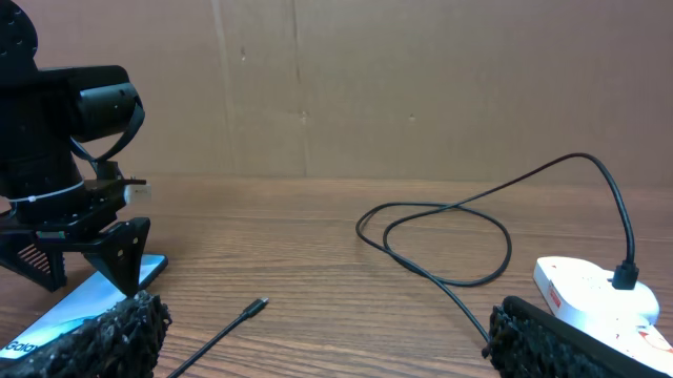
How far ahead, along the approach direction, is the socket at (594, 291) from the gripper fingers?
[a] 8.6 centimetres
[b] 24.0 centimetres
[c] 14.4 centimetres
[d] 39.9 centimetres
c

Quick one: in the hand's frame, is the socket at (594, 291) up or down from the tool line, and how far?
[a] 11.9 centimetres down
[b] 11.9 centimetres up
a

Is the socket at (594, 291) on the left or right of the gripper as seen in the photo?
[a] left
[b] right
b

